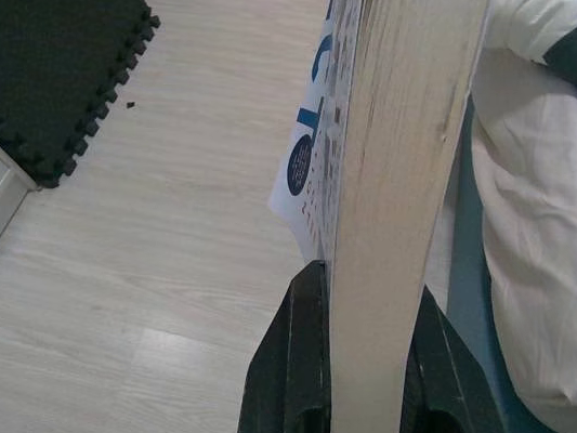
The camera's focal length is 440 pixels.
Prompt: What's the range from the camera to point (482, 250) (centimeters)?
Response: 58.9 centimeters

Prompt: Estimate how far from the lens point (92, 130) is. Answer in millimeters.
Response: 1054 millimeters

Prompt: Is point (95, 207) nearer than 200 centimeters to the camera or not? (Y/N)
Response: Y

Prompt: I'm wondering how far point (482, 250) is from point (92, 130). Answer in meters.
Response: 0.898 meters

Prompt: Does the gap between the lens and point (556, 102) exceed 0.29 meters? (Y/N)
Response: Y

